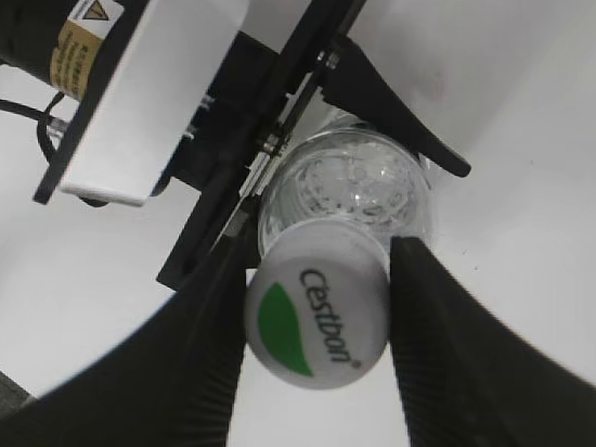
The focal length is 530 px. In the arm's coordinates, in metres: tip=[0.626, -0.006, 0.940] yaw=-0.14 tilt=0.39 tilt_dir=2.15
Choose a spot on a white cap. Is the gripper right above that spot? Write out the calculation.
White cap: at (318, 319)
Spot straight below the gripper: (320, 278)
Gap right in the image ≈ 0.011 m
Gap up in the image ≈ 0.011 m (as if seen from straight overhead; perspective puts the point's pixel below the landing spot)
Image right, in the arm's axes = (cos(yaw), sin(yaw)) = (cos(-0.14), sin(-0.14)) = (0.990, -0.140)
Image up, in the arm's axes = (-sin(yaw), cos(yaw)) = (0.140, 0.990)
Move = gap right × image right + gap up × image up = 0.011 × (0.990, -0.140) + 0.011 × (0.140, 0.990) = (0.012, 0.009) m
New position = tip + move = (0.626, -0.006) + (0.012, 0.009) = (0.638, 0.003) m
Distance to move = √(0.012² + 0.009²) = 0.015 m
Lined up (within 0.02 m)? 0.015 < 0.02, so yes
